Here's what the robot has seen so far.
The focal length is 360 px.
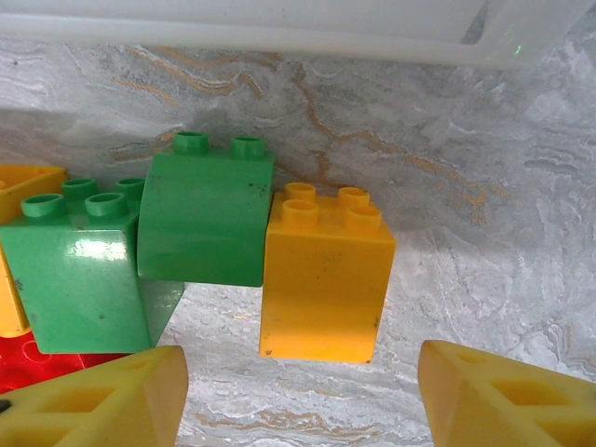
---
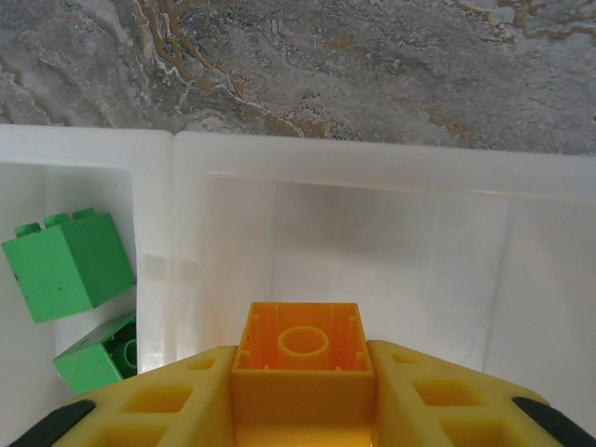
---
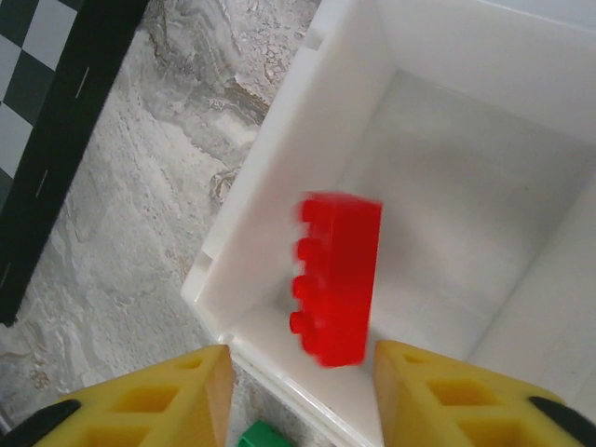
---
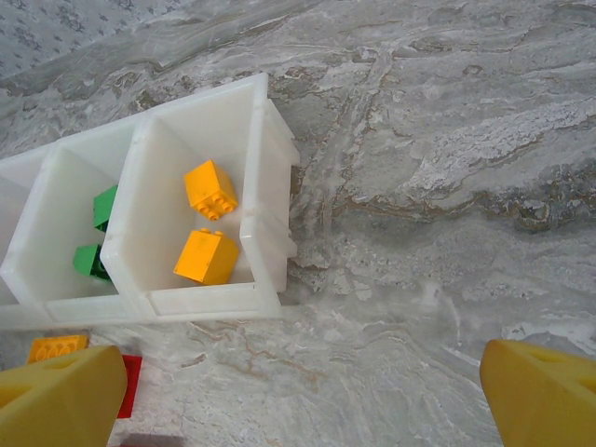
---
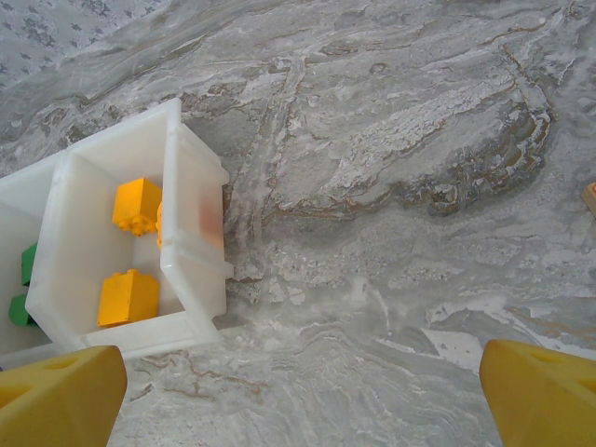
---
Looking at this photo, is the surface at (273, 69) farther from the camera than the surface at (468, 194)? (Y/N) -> Y
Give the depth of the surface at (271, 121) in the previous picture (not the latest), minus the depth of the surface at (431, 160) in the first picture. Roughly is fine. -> 163 millimeters
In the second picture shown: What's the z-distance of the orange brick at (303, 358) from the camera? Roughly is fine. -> 90 millimeters
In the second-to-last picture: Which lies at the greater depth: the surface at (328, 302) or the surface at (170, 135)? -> The surface at (170, 135)
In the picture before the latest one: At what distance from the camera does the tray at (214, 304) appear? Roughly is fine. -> 260 millimeters
